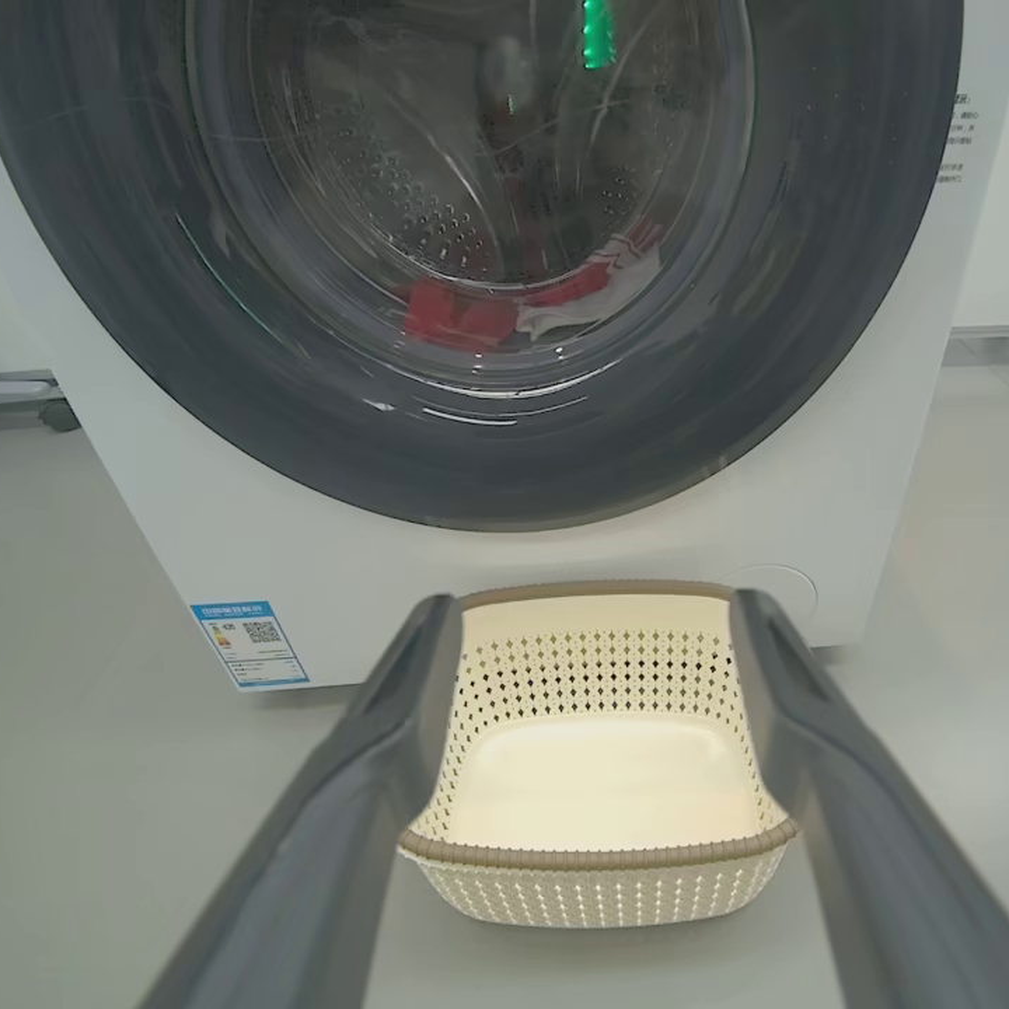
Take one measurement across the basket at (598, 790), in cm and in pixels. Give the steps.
Real size ≈ 23.4 cm
Edge pixels: (598, 585), (598, 927)
Size in pixels = 927 − 585 = 342 px
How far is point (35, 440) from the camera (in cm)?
106.3
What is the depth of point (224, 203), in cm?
37.8
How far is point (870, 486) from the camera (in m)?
0.51
